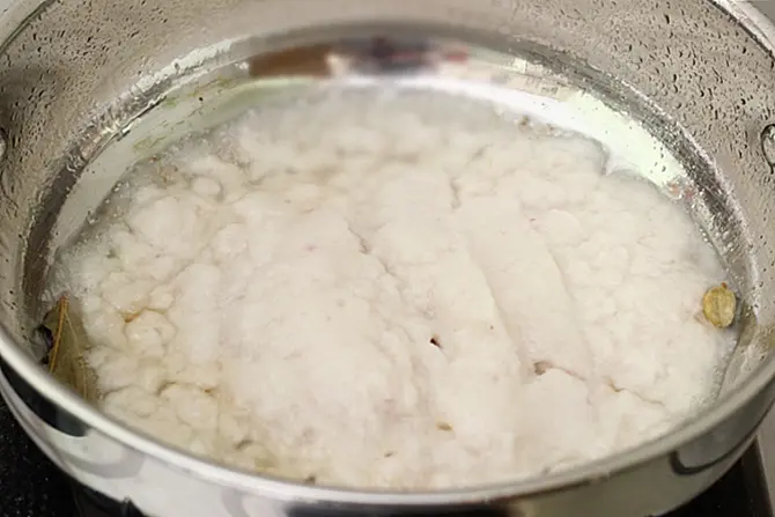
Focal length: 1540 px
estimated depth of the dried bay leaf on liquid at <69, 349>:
0.450 m.
